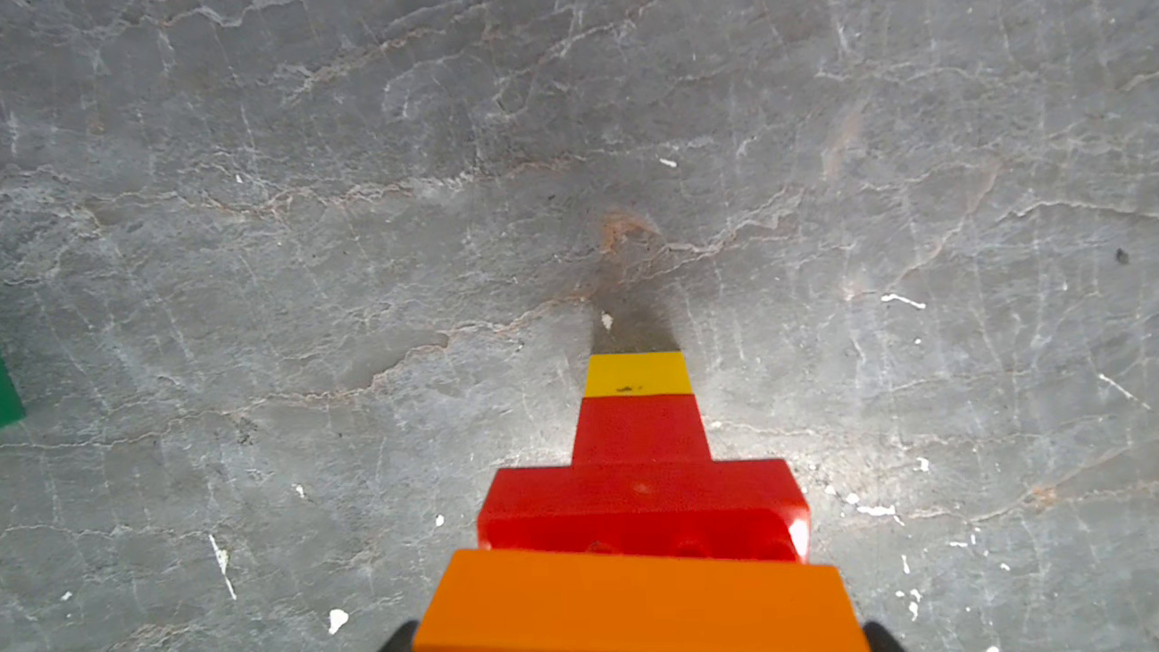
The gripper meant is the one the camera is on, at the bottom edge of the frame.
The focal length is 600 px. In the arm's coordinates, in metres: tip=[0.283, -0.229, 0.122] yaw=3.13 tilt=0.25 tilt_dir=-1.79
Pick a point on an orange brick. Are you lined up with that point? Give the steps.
Orange brick: at (640, 598)
Spot straight below the gripper: (641, 643)
Error right in the image: about 0.000 m
Error up in the image: about 0.011 m
Image right, in the arm's axes = (cos(yaw), sin(yaw)) = (cos(3.13), sin(3.13)) = (-1.000, 0.012)
Image up, in the arm's axes = (-sin(yaw), cos(yaw)) = (-0.012, -1.000)
Move = error right * image right + error up * image up = 0.000 * (-1.000, 0.012) + 0.011 * (-0.012, -1.000) = (0.000, -0.011) m
Target = tip + move = (0.283, -0.229) + (0.000, -0.011) = (0.283, -0.240) m
Length of the move = sqrt(0.000^2 + (-0.011)^2) = 0.011 m
Lined up (within 0.02 m)? 0.011 < 0.02, so yes
